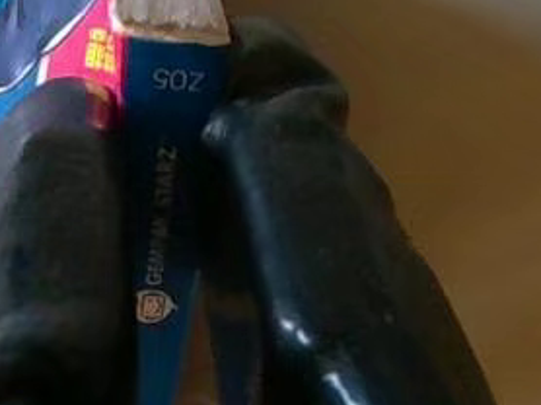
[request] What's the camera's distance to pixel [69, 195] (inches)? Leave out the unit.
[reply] 2.5
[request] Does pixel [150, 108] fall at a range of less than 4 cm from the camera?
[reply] no
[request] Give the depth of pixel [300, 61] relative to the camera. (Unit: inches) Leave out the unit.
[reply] 3.5
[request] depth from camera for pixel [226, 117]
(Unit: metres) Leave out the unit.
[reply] 0.078
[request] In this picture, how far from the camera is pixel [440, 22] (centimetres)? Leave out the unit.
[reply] 13.0
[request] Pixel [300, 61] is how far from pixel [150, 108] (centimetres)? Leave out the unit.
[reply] 1.9
